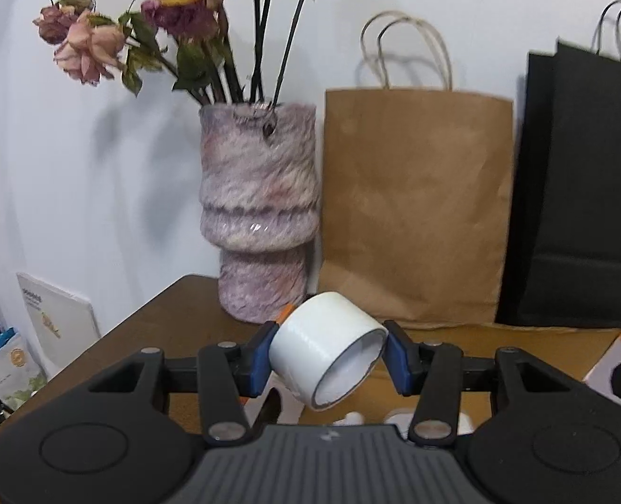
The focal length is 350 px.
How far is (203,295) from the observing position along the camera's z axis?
0.461 m

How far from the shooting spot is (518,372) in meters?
0.077

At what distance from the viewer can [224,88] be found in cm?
33.5

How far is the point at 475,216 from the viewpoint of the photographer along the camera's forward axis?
1.064 ft

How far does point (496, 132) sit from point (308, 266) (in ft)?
0.880

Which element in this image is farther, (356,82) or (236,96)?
(356,82)

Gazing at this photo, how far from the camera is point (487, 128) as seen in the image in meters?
0.302

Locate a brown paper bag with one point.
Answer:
(413, 206)

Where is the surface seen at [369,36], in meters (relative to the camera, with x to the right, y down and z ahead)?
(0.065, -0.251, 0.351)

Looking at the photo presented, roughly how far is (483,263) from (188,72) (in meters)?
0.362

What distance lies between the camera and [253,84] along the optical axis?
11.58 inches

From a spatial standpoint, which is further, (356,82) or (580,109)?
(356,82)

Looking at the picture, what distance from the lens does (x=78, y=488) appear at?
3.7 centimetres

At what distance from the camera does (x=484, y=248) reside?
12.94 inches

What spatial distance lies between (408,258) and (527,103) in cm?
21.6

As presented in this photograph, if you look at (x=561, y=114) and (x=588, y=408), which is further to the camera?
(x=561, y=114)

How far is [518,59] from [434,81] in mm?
108

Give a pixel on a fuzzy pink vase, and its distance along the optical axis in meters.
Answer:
(257,211), 0.335 meters

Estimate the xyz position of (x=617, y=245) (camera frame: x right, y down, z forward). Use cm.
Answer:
(29.5, -0.3, 24.2)
